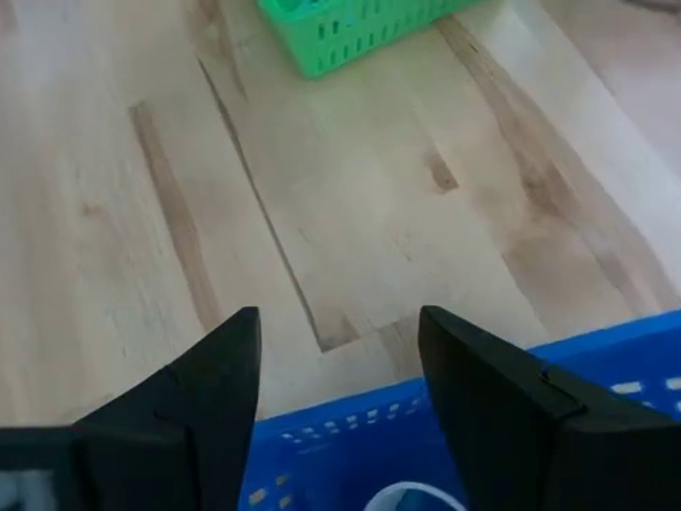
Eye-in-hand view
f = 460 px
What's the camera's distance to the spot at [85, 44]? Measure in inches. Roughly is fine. About 10 in from the camera.
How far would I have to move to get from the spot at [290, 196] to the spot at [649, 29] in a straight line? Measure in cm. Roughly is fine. I'd say 20 cm.
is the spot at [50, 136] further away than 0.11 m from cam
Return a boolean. True
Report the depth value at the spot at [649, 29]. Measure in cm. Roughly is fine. Estimated at 24 cm.
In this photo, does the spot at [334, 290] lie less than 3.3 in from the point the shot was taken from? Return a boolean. False
